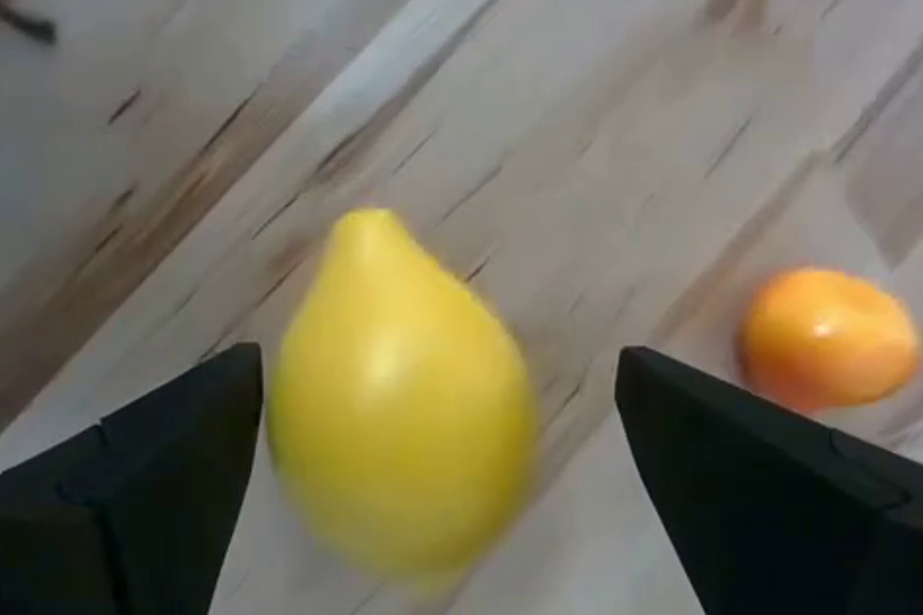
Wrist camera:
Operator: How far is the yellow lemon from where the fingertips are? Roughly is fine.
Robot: approximately 0.02m
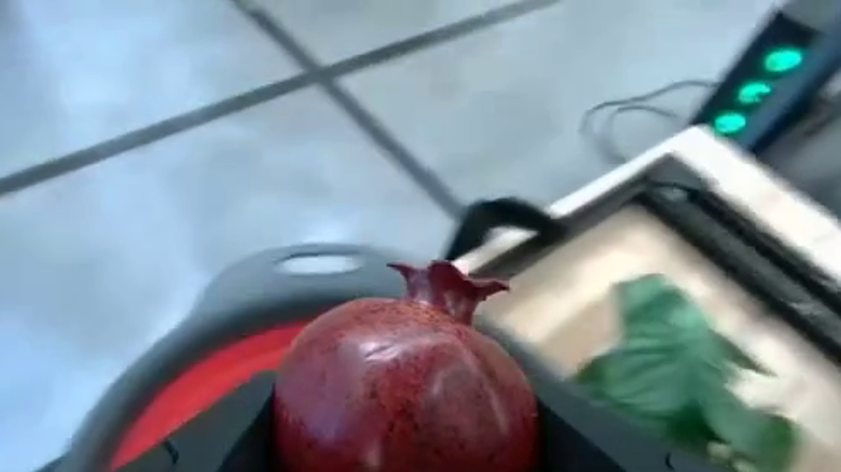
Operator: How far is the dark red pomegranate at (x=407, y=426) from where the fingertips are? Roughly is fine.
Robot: approximately 0.03m
